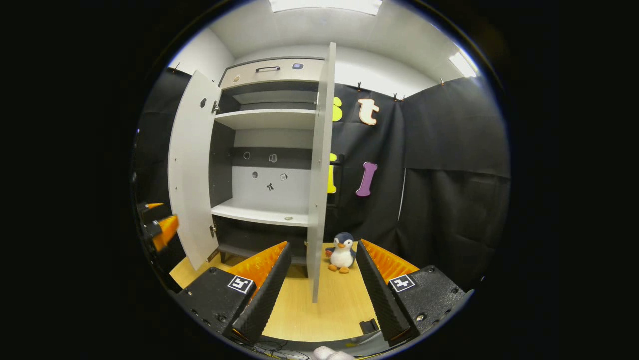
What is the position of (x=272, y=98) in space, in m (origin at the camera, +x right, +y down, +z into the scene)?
(-0.248, -0.560, 0.609)

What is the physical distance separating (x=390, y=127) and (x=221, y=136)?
4.021ft

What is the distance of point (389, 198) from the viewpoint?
3.763 feet

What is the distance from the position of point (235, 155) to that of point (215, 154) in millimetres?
181

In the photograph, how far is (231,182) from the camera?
0.773 metres

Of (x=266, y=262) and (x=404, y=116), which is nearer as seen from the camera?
(x=266, y=262)

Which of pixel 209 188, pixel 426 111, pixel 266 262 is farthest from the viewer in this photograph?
pixel 426 111

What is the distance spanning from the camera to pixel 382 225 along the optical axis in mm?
1183

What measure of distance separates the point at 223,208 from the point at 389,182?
1158 millimetres

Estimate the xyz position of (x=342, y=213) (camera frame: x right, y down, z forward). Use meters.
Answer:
(0.172, 0.182, 1.130)

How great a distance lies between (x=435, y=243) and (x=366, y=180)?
79.6 cm

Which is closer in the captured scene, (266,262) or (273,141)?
(266,262)

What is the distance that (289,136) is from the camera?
0.749 m

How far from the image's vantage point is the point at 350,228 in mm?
1166

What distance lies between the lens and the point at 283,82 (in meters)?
0.439

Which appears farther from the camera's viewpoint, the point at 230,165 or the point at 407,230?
the point at 407,230

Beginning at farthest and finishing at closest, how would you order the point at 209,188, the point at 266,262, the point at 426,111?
1. the point at 426,111
2. the point at 209,188
3. the point at 266,262

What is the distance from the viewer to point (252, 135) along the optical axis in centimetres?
72.7

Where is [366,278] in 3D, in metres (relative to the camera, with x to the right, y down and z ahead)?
(0.039, 0.082, 0.101)

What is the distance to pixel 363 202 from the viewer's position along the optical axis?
3.726 ft

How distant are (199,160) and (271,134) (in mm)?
429

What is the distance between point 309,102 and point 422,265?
1505 millimetres

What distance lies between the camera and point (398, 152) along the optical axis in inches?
42.82
